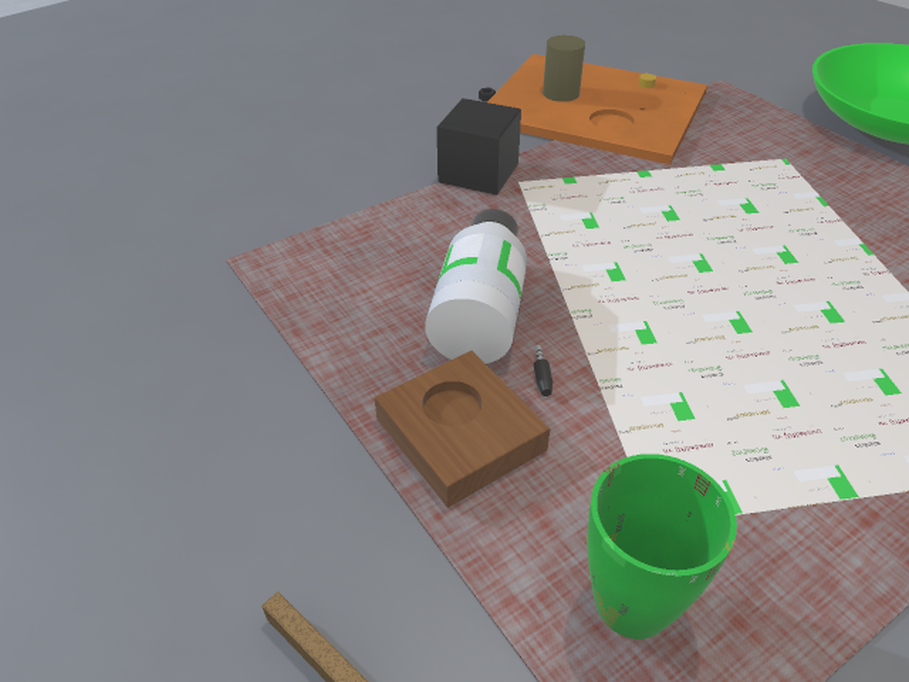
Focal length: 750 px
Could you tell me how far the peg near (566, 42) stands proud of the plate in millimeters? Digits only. 43
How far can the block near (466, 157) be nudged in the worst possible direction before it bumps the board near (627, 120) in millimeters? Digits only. 48
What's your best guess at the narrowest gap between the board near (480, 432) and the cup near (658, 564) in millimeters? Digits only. 63
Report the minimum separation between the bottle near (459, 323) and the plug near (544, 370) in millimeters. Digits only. 16
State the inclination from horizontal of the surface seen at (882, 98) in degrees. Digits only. 3
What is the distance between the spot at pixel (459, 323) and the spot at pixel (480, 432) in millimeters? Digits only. 66
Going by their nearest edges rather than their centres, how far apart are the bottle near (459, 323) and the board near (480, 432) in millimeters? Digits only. 5
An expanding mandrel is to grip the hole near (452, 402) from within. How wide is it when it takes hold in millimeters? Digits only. 30
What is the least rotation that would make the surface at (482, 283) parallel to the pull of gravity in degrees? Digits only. 79
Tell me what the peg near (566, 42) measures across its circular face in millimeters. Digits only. 32
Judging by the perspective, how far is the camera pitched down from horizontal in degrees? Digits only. 44
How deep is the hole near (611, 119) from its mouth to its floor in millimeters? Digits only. 5
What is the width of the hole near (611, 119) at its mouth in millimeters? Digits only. 36
